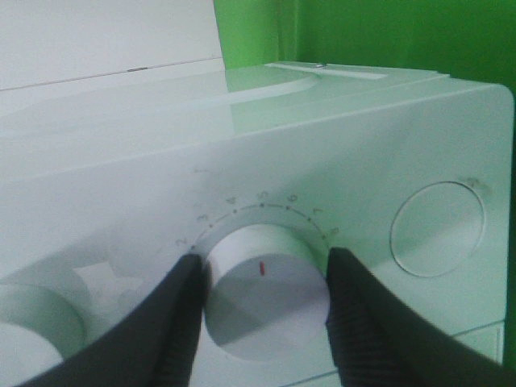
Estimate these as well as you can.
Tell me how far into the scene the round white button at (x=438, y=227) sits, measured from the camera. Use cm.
roughly 13.5 cm
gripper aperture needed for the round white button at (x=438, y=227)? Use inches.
roughly 1.4 in
